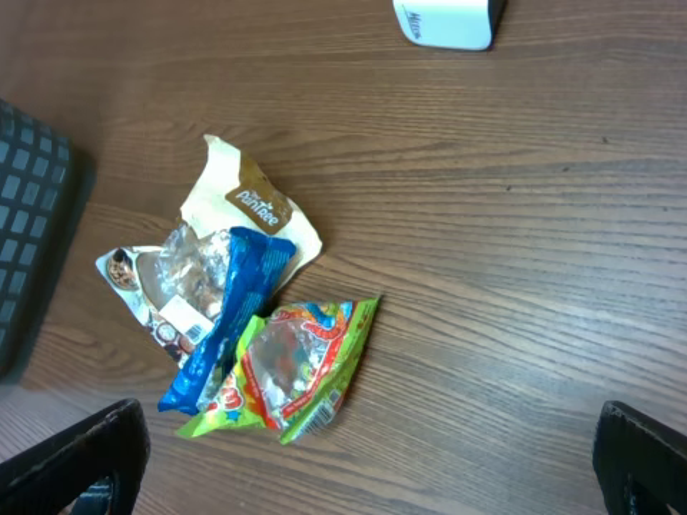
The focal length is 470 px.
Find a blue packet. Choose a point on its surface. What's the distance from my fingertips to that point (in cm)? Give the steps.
Where the fingertips would meet: pixel (366, 425), depth ≈ 9.5 cm
Blue packet: pixel (262, 252), depth ≈ 44.7 cm
Forward = object depth − fingertip depth = 44.7 − 9.5 = 35.2 cm
Right of the fingertips ≈ -10.1 cm
Down from the fingertips ≈ -3.8 cm
Straight-line distance = √(forward² + right² + down²) = √(35.2² + (-10.1)² + (-3.8)²) = 36.8 cm
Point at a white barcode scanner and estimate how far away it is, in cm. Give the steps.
Position in the image: (447, 23)
Edge pixels: (401, 25), (497, 25)
Apparent size = 497 − 401 = 96 px
Real size ≈ 8.8 cm
Depth = focal length × real size / apparent size = 470 × 8.8 / 96 = 43.1 cm
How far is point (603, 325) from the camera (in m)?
0.33
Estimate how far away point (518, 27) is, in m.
0.41
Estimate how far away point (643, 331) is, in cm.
32.1
